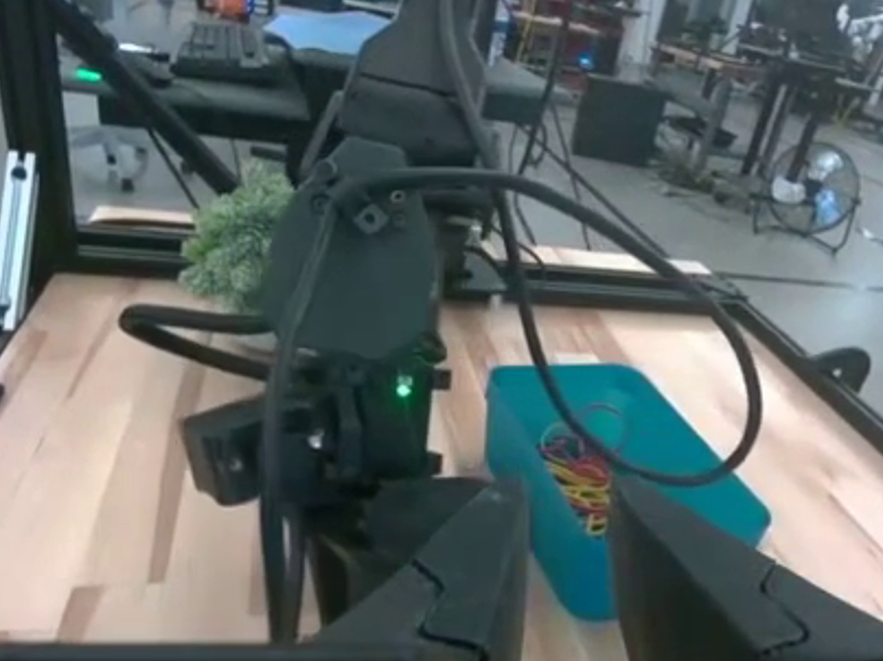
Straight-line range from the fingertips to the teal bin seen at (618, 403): 44.9 cm.
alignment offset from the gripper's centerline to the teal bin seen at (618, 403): 7.7 cm to the right, 15.5 cm down.
